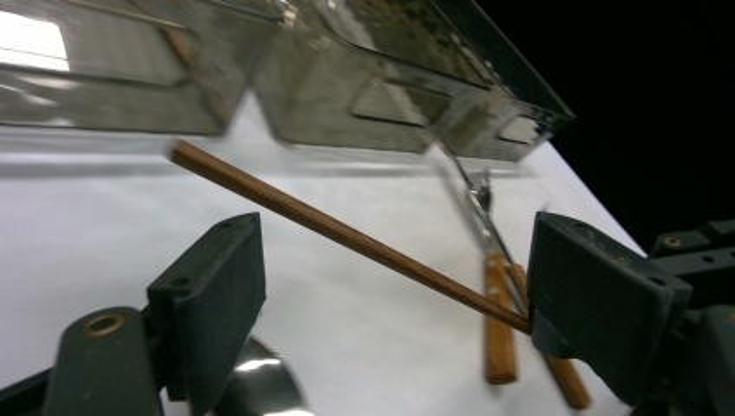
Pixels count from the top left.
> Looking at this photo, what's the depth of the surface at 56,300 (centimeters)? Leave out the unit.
12.4
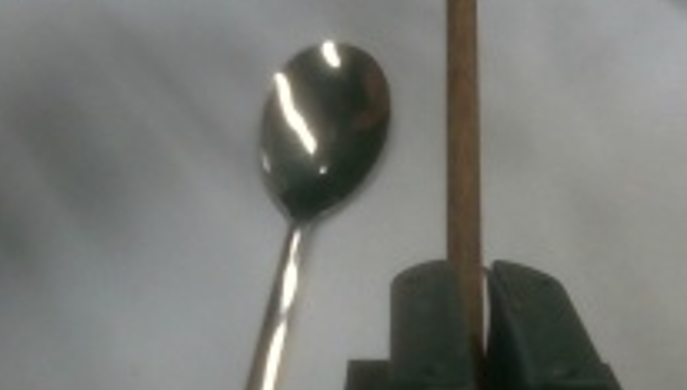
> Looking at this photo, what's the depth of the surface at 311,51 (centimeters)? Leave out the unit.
21.1
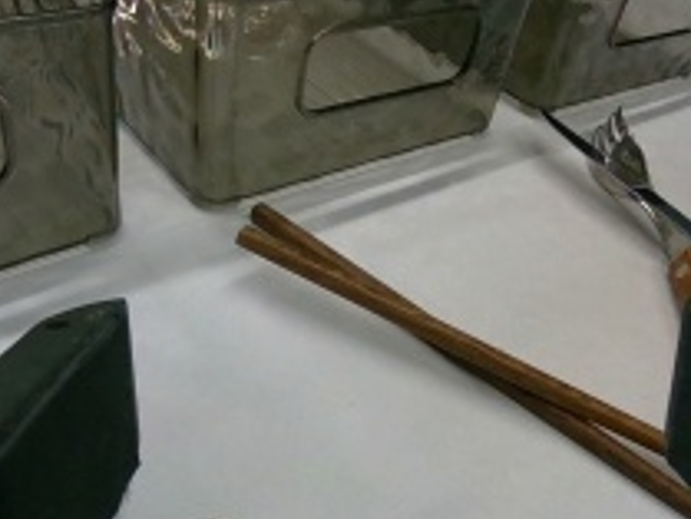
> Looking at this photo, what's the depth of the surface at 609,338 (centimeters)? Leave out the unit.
23.3
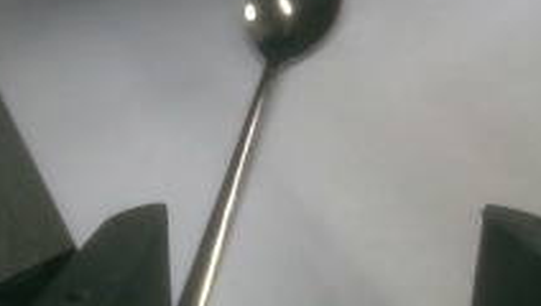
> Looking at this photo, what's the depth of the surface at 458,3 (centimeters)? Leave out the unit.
21.5
